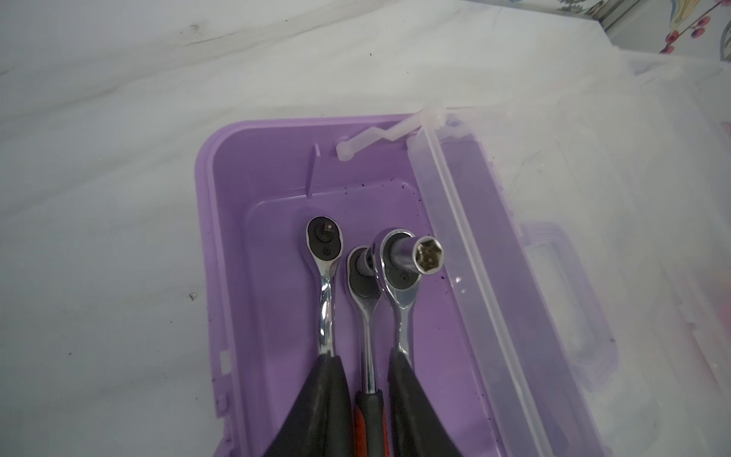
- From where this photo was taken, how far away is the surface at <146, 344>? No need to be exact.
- About 141 mm
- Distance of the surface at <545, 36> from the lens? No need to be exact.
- About 366 mm
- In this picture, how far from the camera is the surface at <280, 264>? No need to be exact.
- About 172 mm
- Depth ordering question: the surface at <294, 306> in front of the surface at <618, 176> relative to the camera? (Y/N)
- Y
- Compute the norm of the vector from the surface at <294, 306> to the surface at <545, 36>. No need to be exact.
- About 474 mm
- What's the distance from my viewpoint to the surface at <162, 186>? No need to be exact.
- About 168 mm
